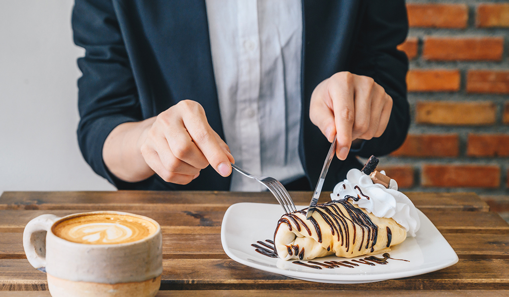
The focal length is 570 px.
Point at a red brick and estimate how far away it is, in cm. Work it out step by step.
Position in the image: (463, 49)
Endpoints: (422, 49), (503, 49)
Apparent span = 503 - 422 = 81 px
Actual span ≈ 16.9 cm
Depth = focal length · actual span / apparent span = 570 · 16.9 / 81 = 118.9 cm
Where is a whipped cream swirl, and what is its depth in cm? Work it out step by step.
Position in the image: (379, 199)
Endpoints: (343, 181), (420, 221)
Apparent span = √((420 - 343)² + (221 - 181)²) = 87 px
Actual span ≈ 10.2 cm
Depth = focal length · actual span / apparent span = 570 · 10.2 / 87 = 66.8 cm
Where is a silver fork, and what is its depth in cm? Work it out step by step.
Position in the image: (273, 189)
Endpoints: (231, 164), (296, 208)
Apparent span = √((296 - 231)² + (208 - 164)²) = 78 px
Actual span ≈ 9.2 cm
Depth = focal length · actual span / apparent span = 570 · 9.2 / 78 = 67.2 cm
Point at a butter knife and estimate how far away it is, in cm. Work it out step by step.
Position in the image: (321, 179)
Endpoints: (308, 218), (335, 136)
Apparent span = √((335 - 308)² + (218 - 136)²) = 86 px
Actual span ≈ 9.8 cm
Depth = focal length · actual span / apparent span = 570 · 9.8 / 86 = 65.0 cm
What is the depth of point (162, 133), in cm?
63.9
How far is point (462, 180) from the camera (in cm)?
128.7
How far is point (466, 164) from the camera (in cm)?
127.5
